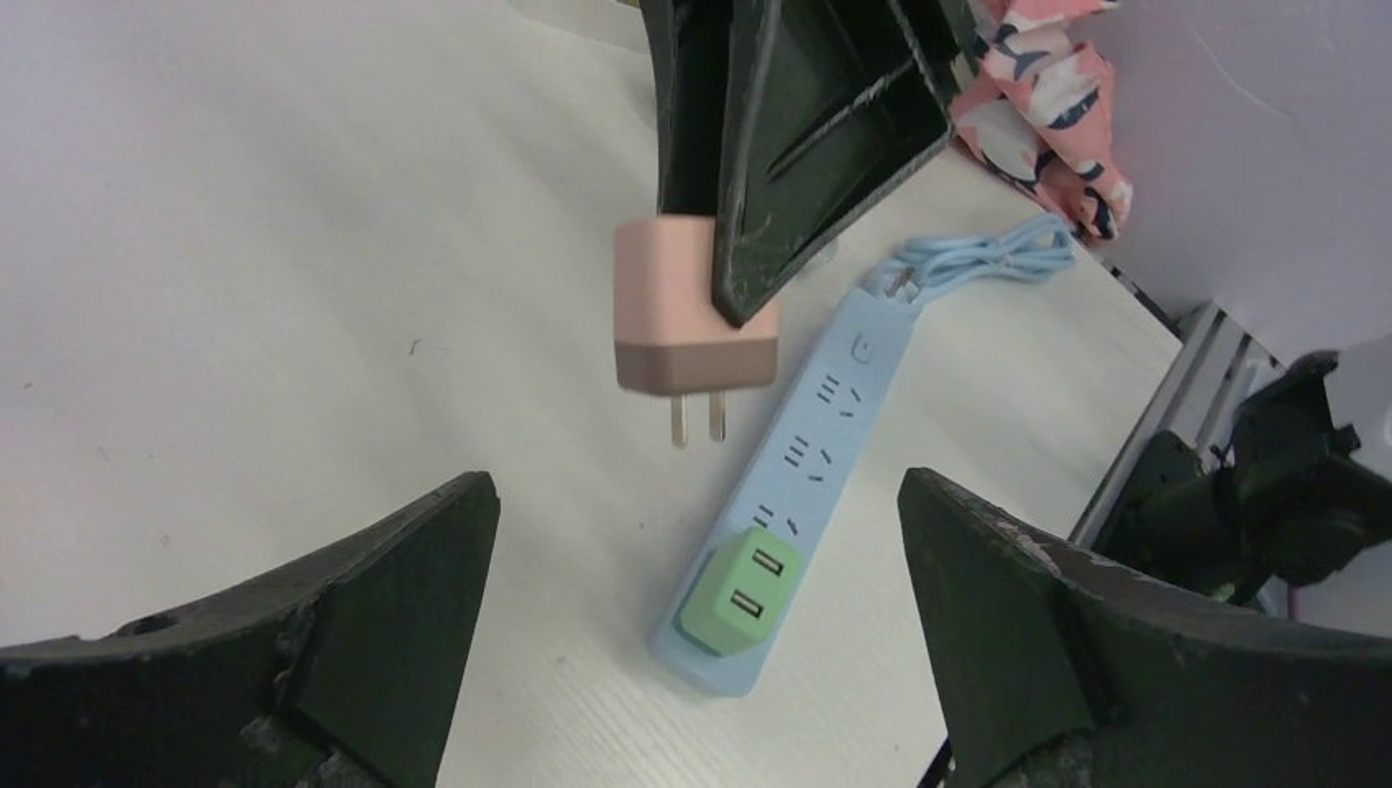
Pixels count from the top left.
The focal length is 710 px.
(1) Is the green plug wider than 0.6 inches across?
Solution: Yep.
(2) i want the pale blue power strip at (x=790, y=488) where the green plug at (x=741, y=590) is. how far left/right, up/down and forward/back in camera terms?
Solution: Left 1.0 inches, then down 1.0 inches, then back 3.0 inches.
